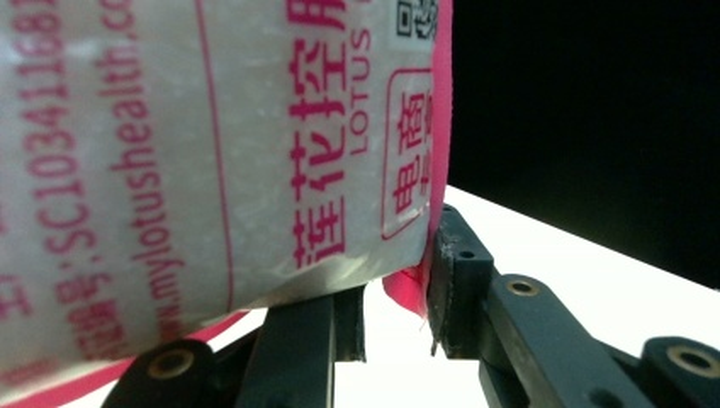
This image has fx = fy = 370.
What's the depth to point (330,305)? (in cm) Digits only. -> 6.9
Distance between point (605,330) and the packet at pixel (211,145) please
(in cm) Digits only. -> 25.1
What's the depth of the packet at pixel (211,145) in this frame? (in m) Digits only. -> 0.051
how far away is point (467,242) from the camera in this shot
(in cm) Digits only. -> 8.2
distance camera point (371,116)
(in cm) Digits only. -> 6.3
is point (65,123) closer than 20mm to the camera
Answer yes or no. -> No
